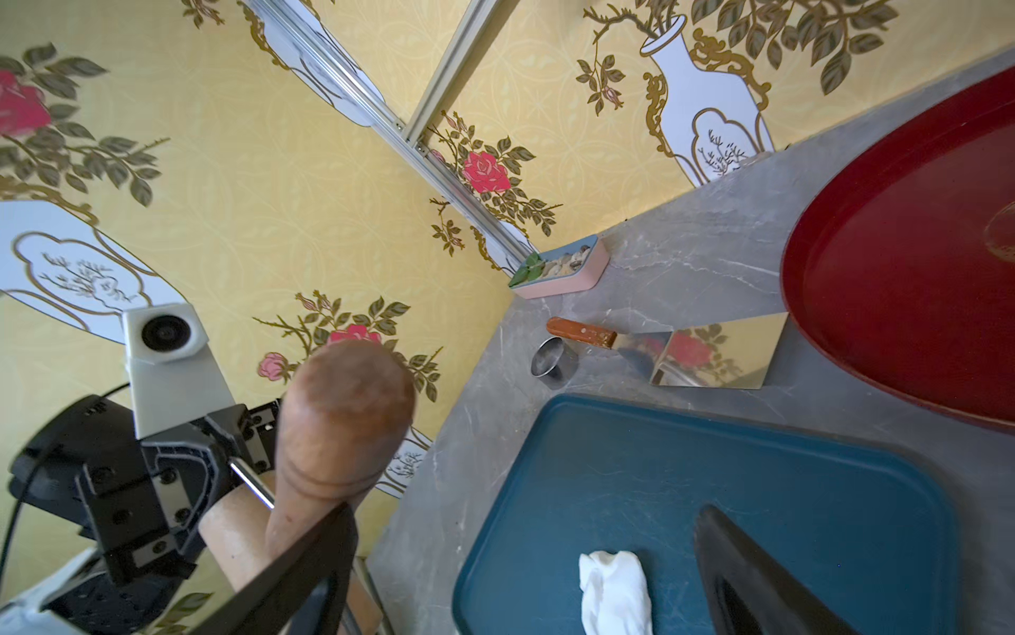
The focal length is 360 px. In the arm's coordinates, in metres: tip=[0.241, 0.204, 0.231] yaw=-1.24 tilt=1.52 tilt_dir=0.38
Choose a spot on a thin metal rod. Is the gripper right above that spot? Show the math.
Thin metal rod: pixel (238, 464)
Spot straight below the gripper: (520, 523)
Offset right in the picture ≈ -0.151 m
Offset up in the picture ≈ 0.067 m
Picture right, in the arm's axes = (cos(yaw), sin(yaw)) = (cos(-1.24), sin(-1.24)) = (0.325, -0.946)
Picture up, in the arm's axes = (-sin(yaw), cos(yaw)) = (0.946, 0.325)
Move = offset right × picture right + offset up × picture up = -0.151 × (0.325, -0.946) + 0.067 × (0.946, 0.325) = (0.014, 0.165) m
Target = tip + move = (0.241, 0.204) + (0.014, 0.165) = (0.255, 0.369) m
Length of the move = √(0.014² + 0.165²) = 0.166 m
Lined up (within 0.02 m)? 0.166 ≥ 0.02, so no
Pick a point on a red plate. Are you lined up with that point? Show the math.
Red plate: pixel (900, 247)
Spot straight below the gripper: (520, 523)
Offset right in the picture ≈ 0.218 m
Offset up in the picture ≈ 0.223 m
Picture right, in the arm's axes = (cos(yaw), sin(yaw)) = (cos(-1.24), sin(-1.24)) = (0.325, -0.946)
Picture up, in the arm's axes = (-sin(yaw), cos(yaw)) = (0.946, 0.325)
Move = offset right × picture right + offset up × picture up = 0.218 × (0.325, -0.946) + 0.223 × (0.946, 0.325) = (0.282, -0.134) m
Target = tip + move = (0.241, 0.204) + (0.282, -0.134) = (0.523, 0.070) m
Length of the move = √(0.282² + (-0.134)²) = 0.312 m
Lined up (within 0.02 m)? 0.312 ≥ 0.02, so no
